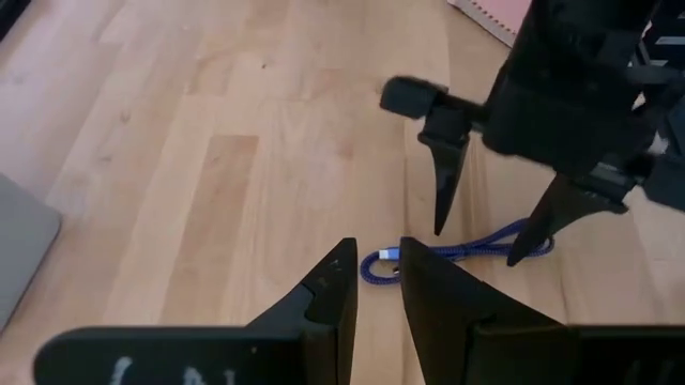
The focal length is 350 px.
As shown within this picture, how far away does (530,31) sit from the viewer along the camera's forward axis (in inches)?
6.68

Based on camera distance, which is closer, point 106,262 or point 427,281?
point 427,281

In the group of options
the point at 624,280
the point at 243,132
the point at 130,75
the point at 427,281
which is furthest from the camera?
the point at 130,75

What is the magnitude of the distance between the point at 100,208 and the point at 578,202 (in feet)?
1.24

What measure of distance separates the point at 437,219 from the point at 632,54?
0.14m

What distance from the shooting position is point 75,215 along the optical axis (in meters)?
0.31

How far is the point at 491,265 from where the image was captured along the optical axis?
0.912 ft

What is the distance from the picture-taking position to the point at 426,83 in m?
0.21

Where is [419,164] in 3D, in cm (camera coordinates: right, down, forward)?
(6.8, -2.9, 32.2)

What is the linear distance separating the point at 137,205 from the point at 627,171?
0.36 meters

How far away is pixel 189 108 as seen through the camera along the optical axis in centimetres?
36.3

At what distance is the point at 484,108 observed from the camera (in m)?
0.21

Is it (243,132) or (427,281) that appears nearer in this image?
(427,281)

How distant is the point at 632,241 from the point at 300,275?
27.3 centimetres

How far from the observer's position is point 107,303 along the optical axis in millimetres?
278

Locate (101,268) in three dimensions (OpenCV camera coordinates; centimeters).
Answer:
(-20.7, 6.2, 29.1)

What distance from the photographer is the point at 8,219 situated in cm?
26.0
